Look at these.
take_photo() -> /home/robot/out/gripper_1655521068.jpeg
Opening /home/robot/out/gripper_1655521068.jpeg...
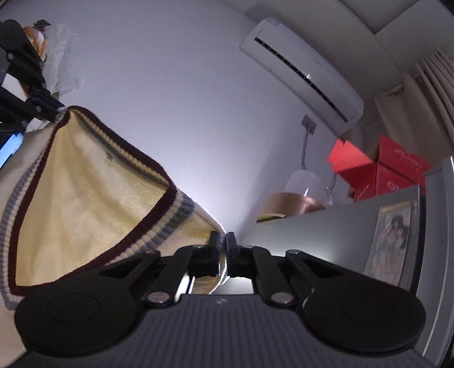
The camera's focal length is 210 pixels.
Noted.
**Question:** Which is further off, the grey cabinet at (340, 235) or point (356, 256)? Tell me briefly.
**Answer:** I'd go with the grey cabinet at (340, 235).

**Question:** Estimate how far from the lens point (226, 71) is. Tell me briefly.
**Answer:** Around 34.7 in.

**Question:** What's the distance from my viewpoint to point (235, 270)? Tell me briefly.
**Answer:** 3.6 in.

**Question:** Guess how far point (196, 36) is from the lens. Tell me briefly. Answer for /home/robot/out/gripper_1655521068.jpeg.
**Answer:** Roughly 35.1 in.

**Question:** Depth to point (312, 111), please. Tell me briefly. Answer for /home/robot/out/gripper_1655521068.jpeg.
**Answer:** About 40.4 in from the camera.

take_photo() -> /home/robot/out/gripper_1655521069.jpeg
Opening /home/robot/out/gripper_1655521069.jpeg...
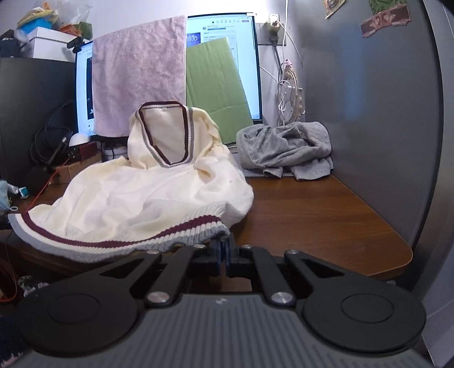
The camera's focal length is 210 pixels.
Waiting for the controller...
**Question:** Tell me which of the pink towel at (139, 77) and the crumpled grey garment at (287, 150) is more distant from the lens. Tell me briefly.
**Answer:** The more distant is the pink towel.

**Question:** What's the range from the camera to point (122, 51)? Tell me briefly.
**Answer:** It's about 19.3 in away.

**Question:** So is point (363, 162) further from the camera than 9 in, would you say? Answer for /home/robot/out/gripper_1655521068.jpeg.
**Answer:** Yes.

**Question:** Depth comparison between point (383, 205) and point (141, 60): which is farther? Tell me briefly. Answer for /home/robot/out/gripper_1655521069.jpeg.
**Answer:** Point (141, 60) is more distant.

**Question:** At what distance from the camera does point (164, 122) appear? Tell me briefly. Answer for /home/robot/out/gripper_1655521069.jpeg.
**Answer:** 20.4 in, roughly.

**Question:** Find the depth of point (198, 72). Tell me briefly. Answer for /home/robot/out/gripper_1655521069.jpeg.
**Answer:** Close to 19.8 in.

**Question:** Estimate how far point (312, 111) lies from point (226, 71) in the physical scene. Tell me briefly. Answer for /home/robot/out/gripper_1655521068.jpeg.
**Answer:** Just about 20.1 in.

